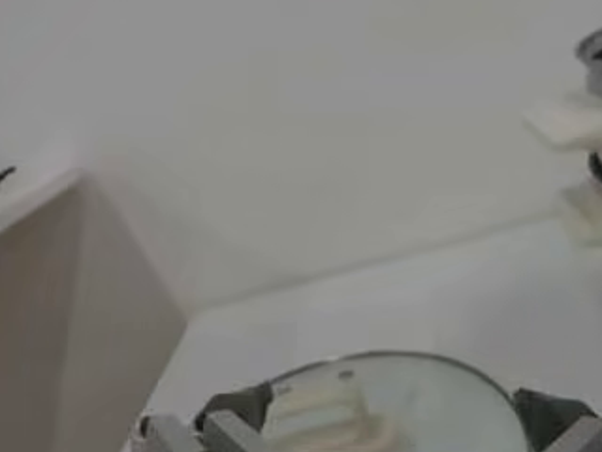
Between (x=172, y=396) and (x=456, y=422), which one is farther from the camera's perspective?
(x=172, y=396)

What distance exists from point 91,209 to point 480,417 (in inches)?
20.11

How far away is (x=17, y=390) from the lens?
84.2 cm

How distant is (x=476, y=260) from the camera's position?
630mm

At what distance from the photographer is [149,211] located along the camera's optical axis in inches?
28.91

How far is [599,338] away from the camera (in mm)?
451

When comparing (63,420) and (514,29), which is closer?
(514,29)

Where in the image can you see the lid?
(388,407)

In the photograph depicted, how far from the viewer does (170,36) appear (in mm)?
665

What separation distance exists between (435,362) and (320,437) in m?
0.145

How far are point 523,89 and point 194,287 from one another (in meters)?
0.439

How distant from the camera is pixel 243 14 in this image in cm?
64.6

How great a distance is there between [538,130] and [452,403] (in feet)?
0.694

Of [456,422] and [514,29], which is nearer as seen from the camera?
[456,422]

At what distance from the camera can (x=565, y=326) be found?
478 millimetres

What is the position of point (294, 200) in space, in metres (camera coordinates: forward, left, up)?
(0.707, 0.005, 0.028)

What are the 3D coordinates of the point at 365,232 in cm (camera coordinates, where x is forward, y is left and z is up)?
(70.8, -7.6, -0.8)

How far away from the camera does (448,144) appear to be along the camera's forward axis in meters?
0.661
